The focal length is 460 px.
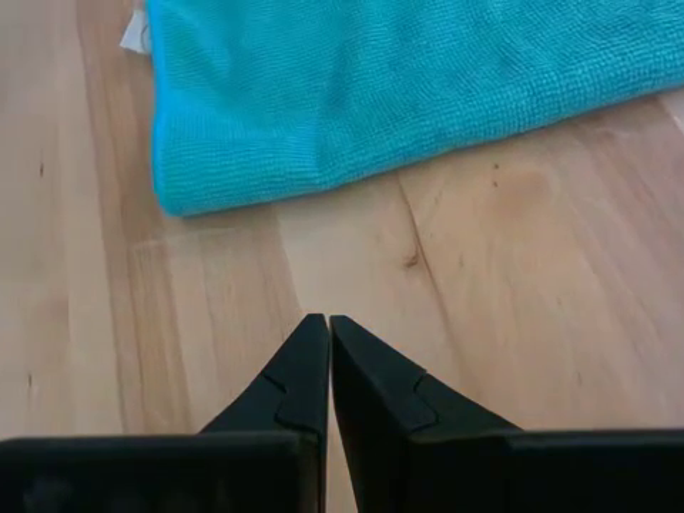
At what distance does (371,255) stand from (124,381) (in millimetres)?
97

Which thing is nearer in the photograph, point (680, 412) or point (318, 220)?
point (680, 412)

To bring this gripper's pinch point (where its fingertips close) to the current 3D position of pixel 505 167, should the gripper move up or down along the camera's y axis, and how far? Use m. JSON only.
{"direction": "up", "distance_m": 0.048}

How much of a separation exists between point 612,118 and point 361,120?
8.2 cm

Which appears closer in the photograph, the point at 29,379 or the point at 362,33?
the point at 29,379

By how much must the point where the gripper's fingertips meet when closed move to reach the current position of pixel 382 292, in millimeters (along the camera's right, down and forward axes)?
(14, -7, 44)

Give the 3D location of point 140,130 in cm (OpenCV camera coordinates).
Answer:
(-8.7, -5.5, 19.2)

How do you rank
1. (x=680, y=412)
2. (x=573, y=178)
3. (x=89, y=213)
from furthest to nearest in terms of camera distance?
(x=89, y=213), (x=573, y=178), (x=680, y=412)

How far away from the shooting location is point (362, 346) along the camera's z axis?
0.09 meters

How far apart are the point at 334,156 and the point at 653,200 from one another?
100 millimetres

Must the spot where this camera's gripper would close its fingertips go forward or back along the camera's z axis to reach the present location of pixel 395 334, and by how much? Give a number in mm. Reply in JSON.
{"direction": "forward", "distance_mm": 39}

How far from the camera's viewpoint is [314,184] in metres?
0.16

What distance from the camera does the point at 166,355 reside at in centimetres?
15.7

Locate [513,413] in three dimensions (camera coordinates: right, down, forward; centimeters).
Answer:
(4.8, 4.5, 13.6)

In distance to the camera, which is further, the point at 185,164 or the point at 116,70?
the point at 116,70

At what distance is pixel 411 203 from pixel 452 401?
0.10 m

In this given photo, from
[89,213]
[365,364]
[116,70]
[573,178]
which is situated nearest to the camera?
[365,364]

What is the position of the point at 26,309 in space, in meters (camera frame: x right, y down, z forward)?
(-0.125, 0.021, 0.172)

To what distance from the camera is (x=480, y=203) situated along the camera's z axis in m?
0.16

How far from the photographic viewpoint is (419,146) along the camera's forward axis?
15.8 cm

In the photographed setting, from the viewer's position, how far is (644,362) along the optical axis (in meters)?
0.14

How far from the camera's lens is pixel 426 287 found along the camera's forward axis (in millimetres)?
152

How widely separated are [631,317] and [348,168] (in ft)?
0.31

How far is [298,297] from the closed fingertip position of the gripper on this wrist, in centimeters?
5.0

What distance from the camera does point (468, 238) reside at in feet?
0.51

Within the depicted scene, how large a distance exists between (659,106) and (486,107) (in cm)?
5.6

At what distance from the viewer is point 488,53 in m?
0.17
